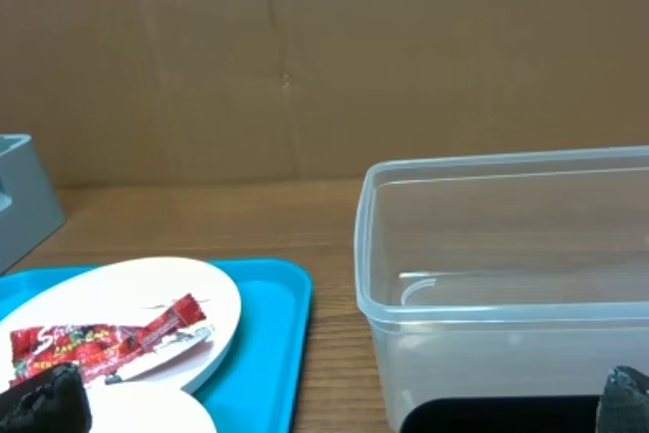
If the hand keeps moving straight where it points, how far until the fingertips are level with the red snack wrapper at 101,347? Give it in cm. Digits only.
21.3

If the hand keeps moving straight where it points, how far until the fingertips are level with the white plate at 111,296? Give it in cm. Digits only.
28.6

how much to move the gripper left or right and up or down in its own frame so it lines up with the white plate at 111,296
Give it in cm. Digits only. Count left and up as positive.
[+18.7, -18.1]

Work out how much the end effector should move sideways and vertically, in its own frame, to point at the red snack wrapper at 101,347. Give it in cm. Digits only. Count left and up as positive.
[+16.3, -17.1]

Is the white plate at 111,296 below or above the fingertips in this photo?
above

